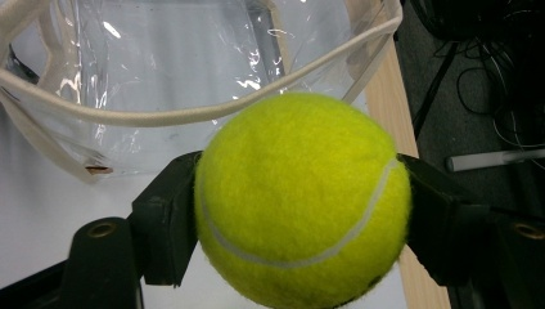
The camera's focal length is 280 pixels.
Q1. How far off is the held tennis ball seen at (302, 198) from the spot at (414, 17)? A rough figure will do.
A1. About 167 centimetres

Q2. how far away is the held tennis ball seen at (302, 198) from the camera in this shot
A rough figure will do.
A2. About 7 centimetres

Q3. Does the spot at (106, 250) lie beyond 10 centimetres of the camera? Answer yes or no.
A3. No

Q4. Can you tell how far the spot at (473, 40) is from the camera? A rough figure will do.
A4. About 150 centimetres

